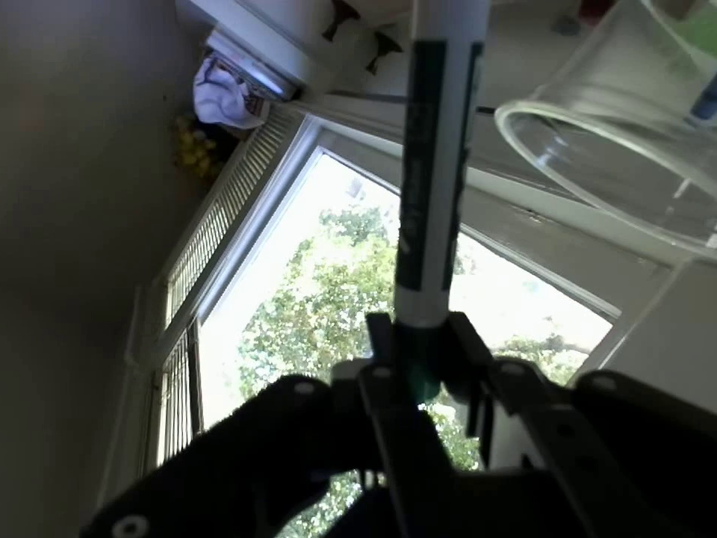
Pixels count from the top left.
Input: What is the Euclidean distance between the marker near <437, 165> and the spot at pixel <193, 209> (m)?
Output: Roughly 2.119 meters
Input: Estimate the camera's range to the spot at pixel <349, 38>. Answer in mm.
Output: Roughly 1426 millimeters
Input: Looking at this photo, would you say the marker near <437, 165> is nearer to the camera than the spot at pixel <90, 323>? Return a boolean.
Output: True
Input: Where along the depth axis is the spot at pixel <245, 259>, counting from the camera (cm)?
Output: Roughly 145.4 centimeters
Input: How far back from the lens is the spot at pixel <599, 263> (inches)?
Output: Roughly 19.8 inches
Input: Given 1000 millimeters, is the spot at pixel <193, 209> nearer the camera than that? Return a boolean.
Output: False
